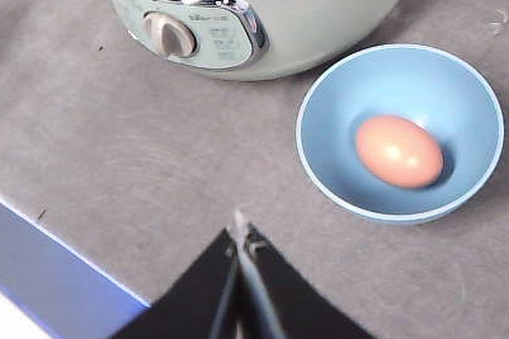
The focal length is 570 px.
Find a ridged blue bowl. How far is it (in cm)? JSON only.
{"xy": [392, 86], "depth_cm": 39.0}
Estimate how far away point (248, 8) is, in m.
0.352
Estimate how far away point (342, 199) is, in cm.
33.0
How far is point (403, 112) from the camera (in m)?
0.394
